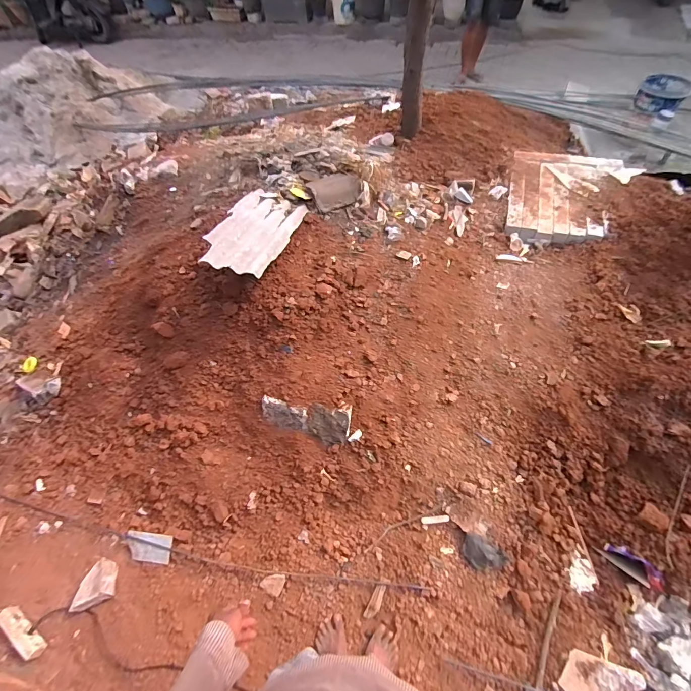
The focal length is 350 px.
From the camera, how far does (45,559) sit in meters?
1.393

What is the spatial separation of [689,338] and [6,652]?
2656 mm

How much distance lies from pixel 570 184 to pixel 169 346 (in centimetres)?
217.7

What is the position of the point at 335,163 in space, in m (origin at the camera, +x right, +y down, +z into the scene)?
(-0.052, -0.914, 1.762)

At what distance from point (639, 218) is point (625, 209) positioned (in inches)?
4.10

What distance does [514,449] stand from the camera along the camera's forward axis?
1.373m

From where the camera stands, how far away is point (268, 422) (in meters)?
1.433

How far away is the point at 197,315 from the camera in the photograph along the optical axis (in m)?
1.506

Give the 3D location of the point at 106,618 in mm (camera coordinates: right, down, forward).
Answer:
(-857, 979, 1261)

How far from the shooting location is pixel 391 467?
1388mm

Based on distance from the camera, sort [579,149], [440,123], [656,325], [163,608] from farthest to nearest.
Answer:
1. [579,149]
2. [440,123]
3. [656,325]
4. [163,608]

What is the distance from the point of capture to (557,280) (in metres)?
1.639

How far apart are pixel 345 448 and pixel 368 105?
85.65 inches

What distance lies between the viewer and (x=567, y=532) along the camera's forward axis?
1267 millimetres

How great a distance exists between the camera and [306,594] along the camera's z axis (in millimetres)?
1252

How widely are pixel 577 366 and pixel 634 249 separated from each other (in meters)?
0.647

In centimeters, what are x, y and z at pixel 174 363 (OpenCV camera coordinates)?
(-73.9, 7.9, 151.7)

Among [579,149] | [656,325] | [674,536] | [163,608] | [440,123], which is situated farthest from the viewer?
[579,149]

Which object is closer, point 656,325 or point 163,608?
point 163,608

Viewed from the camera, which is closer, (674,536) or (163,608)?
(674,536)

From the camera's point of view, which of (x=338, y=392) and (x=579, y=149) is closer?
(x=338, y=392)

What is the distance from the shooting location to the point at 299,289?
4.919 ft

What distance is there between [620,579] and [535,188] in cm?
177.4
